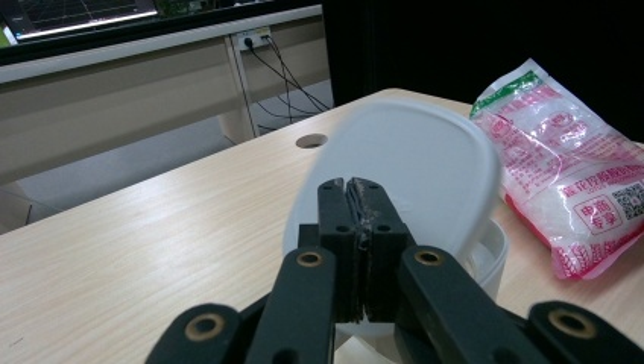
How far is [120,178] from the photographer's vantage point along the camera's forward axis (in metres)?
1.82

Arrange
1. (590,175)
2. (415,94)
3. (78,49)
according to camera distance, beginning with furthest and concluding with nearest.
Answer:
1. (78,49)
2. (415,94)
3. (590,175)

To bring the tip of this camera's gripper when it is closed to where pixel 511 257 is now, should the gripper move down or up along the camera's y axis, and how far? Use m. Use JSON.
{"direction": "down", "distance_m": 0.053}

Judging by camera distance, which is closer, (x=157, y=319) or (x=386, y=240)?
(x=386, y=240)

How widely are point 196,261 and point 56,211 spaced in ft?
5.66

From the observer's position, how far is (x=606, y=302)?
0.22m

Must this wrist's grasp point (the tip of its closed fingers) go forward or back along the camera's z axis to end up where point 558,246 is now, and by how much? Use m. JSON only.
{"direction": "forward", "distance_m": 0.124}

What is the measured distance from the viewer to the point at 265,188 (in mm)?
396

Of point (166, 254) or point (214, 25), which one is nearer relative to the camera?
point (166, 254)

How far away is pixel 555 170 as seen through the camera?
10.34 inches

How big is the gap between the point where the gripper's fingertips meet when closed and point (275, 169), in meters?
0.33

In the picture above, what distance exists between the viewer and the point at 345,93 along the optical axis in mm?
1462

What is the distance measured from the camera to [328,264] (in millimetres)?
69

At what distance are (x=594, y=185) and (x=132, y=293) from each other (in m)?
0.38

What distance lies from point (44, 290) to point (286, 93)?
4.747 feet

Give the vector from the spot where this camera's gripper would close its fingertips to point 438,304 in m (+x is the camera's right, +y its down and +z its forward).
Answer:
(0.011, 0.014, -0.056)

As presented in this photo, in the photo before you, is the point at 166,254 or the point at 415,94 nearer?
the point at 166,254

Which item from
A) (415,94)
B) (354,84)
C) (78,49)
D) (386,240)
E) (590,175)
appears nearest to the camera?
(386,240)

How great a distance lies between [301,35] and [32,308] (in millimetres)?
1503

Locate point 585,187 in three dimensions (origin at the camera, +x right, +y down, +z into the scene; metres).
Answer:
(0.197, 0.004, 0.245)

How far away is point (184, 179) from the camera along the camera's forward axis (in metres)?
0.44

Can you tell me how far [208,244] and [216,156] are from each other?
20.1 cm

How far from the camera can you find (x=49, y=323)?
10.12 inches

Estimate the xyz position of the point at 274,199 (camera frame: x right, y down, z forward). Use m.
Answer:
(-0.055, 0.019, 0.374)

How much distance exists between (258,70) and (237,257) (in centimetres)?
136.5

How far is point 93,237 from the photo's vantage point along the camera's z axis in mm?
347

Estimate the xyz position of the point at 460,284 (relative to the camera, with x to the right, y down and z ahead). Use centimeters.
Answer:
(2.7, 2.0, 6.3)
